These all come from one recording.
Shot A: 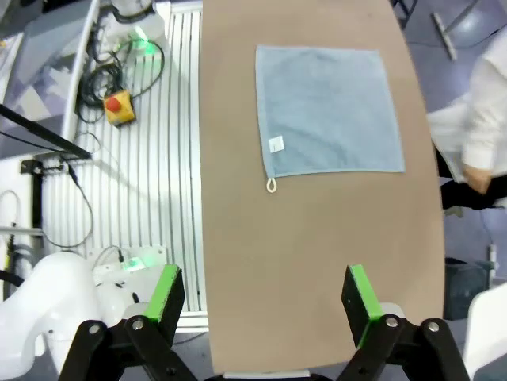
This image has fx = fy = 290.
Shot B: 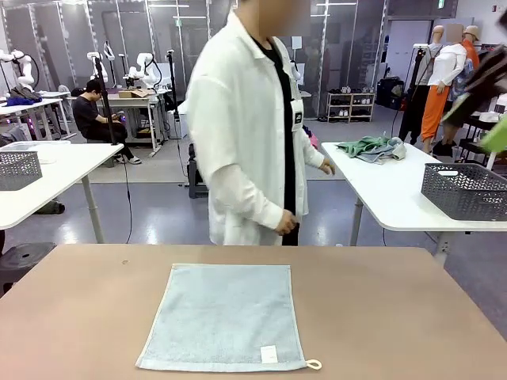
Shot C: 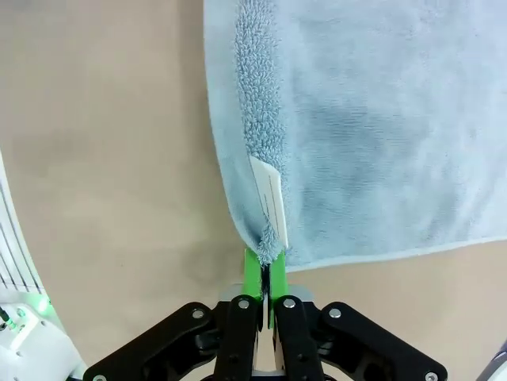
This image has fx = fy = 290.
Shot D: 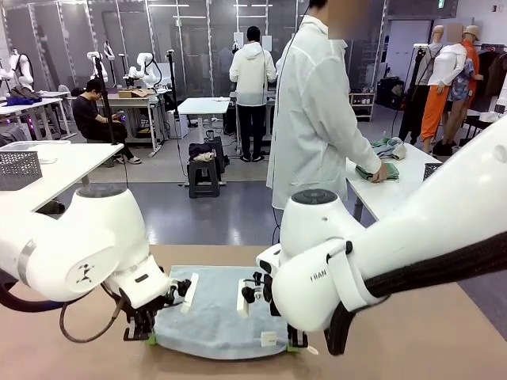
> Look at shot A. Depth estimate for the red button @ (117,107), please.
It's roughly 699mm from the lens.
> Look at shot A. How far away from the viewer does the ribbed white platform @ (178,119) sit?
About 779mm from the camera.
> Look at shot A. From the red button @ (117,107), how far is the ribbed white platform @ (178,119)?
Looks like 179mm.
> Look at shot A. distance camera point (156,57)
I'd say 799mm.
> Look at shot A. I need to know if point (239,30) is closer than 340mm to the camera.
nope
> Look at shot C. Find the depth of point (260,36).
The camera is 119mm from point (260,36).
